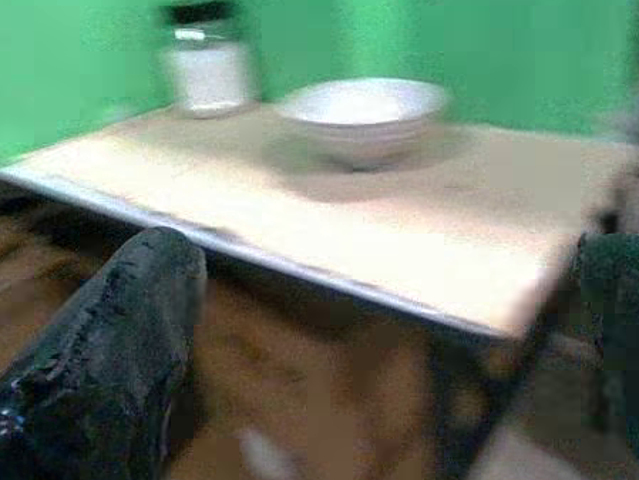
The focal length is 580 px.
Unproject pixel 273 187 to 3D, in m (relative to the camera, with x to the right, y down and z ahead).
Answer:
(-0.041, -0.049, 0.532)

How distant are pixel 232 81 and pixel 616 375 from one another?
0.742 meters

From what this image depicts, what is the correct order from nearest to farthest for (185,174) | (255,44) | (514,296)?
(514,296), (185,174), (255,44)

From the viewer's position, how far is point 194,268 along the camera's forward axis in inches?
3.81

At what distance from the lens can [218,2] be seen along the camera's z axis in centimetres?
73.3

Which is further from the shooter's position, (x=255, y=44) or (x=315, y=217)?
(x=255, y=44)

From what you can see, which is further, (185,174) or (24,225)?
(24,225)

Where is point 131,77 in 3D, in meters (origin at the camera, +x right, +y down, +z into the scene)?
(-0.256, -0.222, 0.791)

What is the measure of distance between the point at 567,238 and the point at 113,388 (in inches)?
14.73

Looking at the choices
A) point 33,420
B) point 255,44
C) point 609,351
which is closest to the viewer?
point 33,420

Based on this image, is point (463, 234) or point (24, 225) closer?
point (463, 234)

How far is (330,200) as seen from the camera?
49.1 cm

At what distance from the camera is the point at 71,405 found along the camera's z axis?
0.212ft

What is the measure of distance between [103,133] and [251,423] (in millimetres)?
448

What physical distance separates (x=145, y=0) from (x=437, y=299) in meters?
0.640

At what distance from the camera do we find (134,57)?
2.580 feet

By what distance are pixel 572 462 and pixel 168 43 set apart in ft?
2.864

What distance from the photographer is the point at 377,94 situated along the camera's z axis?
60.5 cm

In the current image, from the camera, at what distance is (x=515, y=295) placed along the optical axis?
1.108 ft

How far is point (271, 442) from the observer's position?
0.817 meters

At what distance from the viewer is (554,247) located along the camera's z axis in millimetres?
381

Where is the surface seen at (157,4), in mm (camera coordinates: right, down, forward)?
(-222, -323, 785)

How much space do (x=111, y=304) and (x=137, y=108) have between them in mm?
791
